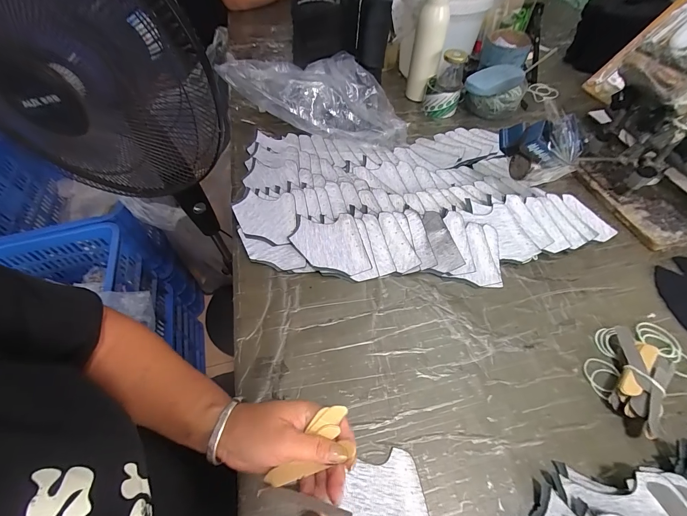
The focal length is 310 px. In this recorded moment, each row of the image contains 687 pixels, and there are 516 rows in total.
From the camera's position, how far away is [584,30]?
866 mm

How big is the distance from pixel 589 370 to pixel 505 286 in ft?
0.465

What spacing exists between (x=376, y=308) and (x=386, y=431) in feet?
0.510

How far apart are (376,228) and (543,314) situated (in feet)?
0.886

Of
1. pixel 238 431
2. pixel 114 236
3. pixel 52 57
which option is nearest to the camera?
pixel 238 431

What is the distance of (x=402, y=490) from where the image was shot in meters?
0.323

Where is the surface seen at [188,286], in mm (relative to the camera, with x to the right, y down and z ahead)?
(-584, 108, 1180)

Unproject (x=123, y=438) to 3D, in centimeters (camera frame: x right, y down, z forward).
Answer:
(-17.0, 14.0, 24.2)

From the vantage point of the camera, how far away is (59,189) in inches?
47.36

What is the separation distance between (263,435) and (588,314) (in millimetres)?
458

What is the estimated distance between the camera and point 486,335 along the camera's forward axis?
16.77 inches

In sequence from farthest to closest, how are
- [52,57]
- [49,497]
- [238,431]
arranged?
[52,57]
[238,431]
[49,497]

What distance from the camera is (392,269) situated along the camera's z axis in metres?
0.482

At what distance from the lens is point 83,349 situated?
0.930 feet

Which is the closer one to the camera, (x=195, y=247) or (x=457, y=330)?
(x=457, y=330)

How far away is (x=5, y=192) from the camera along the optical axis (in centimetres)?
100.7

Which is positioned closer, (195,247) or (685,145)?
(685,145)

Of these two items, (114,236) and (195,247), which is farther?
(195,247)

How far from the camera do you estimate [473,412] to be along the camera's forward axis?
1.213 ft

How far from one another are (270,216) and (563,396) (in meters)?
0.482

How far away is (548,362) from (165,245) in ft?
3.459

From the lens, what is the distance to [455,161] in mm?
628

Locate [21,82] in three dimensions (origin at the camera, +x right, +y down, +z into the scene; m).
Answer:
(-0.410, -0.223, 0.399)
